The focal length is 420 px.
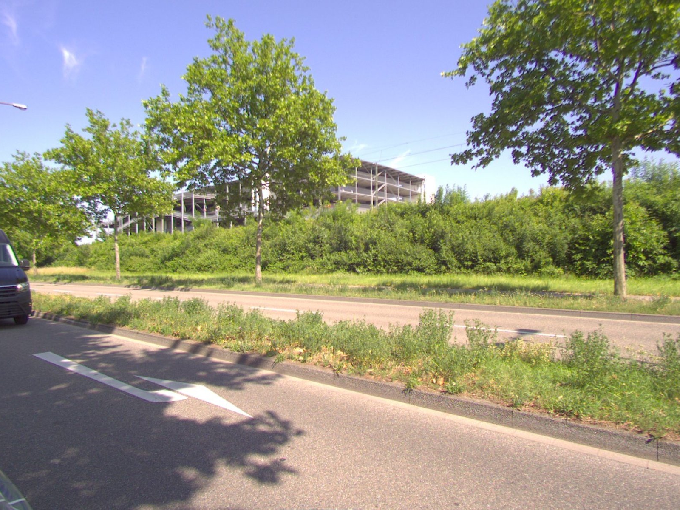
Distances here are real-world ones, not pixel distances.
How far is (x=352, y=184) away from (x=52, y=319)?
44.6 feet

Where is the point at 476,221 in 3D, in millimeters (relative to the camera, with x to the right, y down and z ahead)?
(8792, -2115, 27841)

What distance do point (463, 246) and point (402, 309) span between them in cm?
1479

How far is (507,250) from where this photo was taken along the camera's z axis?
80.5 ft

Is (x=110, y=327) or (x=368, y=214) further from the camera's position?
(x=368, y=214)

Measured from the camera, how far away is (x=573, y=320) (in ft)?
32.6

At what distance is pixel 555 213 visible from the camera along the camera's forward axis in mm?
26427

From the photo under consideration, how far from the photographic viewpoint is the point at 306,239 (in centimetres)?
3937

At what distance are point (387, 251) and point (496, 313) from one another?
56.1 ft

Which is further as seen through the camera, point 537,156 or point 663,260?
point 663,260

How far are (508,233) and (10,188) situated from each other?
42.2 meters

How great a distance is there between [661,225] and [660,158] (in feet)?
16.0

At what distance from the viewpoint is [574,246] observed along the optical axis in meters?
23.2

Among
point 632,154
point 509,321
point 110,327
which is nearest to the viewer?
point 110,327

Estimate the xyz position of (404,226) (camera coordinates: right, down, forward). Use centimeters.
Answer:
(478, -208, 3168)

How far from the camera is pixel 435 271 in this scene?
1035 inches

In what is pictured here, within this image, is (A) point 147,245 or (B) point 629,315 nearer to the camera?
(B) point 629,315

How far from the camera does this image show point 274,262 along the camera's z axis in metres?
36.3

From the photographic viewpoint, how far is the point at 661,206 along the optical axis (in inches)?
868

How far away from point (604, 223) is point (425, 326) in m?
18.3

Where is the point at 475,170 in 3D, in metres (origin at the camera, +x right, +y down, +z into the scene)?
(4.30, -2.60, 13.68)

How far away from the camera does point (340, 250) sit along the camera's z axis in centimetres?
3322

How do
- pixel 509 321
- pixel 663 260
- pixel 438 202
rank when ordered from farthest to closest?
pixel 438 202, pixel 663 260, pixel 509 321
